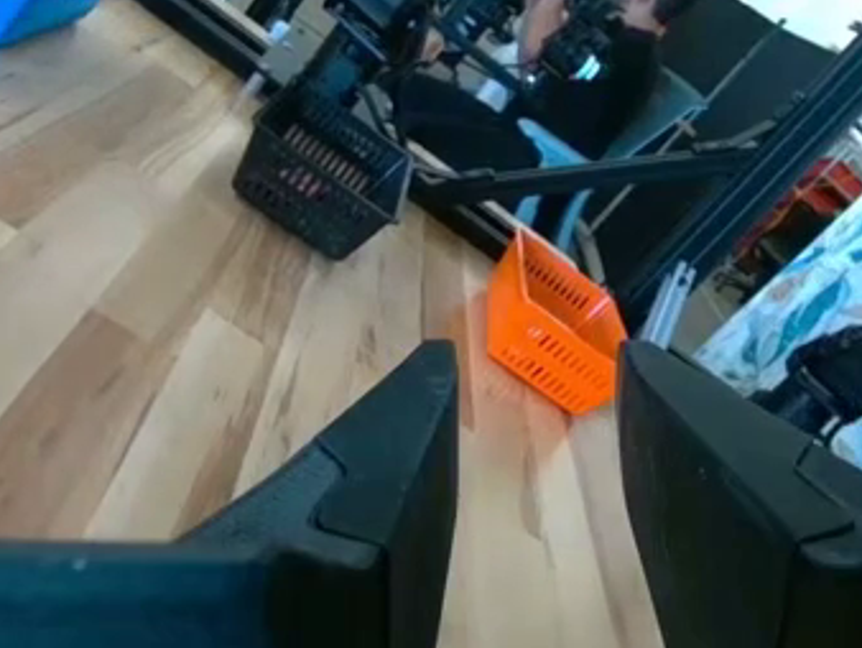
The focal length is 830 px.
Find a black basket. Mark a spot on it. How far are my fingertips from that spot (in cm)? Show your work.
Where the fingertips would meet: at (549, 383), depth ≈ 11.0 cm
Black basket: at (322, 177), depth ≈ 52.7 cm
Ahead = object depth - fingertip depth = 52.7 - 11.0 = 41.7 cm
Right of the fingertips ≈ -10.6 cm
Down from the fingertips ≈ -5.8 cm
Straight-line distance = √(ahead² + right² + down²) = √(41.7² + (-10.6)² + (-5.8)²) = 43.4 cm
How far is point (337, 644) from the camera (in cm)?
4.2
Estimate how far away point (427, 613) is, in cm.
7.5
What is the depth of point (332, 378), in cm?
44.6
